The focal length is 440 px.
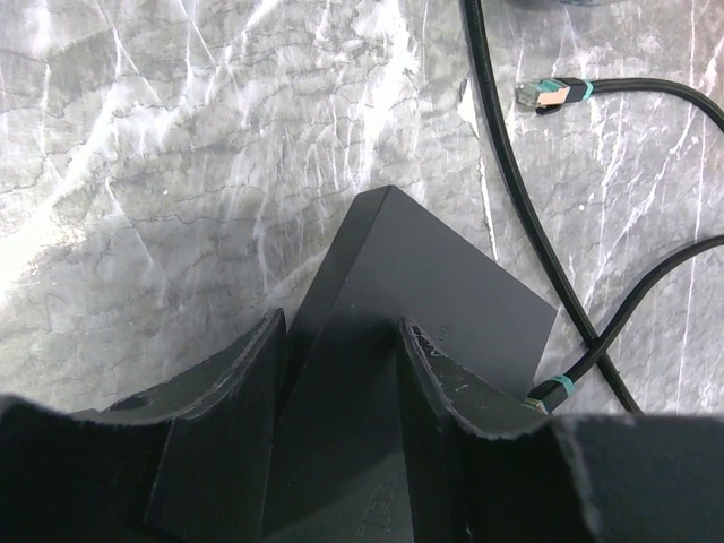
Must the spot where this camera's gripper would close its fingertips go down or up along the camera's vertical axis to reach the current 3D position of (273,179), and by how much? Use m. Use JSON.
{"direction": "up", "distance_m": 0.051}

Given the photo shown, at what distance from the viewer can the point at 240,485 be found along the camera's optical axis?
0.255 ft

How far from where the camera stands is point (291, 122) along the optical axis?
0.16 metres

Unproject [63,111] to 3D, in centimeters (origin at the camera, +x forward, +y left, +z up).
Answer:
(12.5, 8.5, 4.7)

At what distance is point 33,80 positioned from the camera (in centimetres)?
12.2

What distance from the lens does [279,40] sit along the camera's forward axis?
0.510 feet

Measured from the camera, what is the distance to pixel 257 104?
0.499 feet

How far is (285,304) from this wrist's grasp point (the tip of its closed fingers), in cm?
2.4

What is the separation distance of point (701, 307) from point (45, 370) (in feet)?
1.22

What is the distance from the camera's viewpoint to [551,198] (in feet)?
0.74

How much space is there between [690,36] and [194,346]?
35.7cm

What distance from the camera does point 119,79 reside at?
13.2 cm

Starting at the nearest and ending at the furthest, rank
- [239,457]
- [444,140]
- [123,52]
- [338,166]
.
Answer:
[239,457] → [123,52] → [338,166] → [444,140]

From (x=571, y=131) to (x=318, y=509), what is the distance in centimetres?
21.7

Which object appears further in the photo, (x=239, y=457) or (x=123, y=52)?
(x=123, y=52)

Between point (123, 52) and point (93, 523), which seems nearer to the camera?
point (93, 523)

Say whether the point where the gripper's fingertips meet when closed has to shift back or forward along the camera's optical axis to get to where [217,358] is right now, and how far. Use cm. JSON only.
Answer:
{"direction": "back", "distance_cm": 4.5}

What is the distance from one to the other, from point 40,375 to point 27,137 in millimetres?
66

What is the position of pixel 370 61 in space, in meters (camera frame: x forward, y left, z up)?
(0.173, -0.004, 0.084)

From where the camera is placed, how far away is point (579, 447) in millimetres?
32

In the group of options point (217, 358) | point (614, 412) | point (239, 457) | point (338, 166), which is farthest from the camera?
point (614, 412)

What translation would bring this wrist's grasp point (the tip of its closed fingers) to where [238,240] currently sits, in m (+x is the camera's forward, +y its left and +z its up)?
(0.000, 0.035, 0.029)

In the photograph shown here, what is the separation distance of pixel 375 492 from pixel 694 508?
135mm

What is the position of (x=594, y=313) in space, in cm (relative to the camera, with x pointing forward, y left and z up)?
(24.5, -13.0, -2.2)

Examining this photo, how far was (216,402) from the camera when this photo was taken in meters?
0.08

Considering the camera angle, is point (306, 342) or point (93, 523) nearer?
point (93, 523)
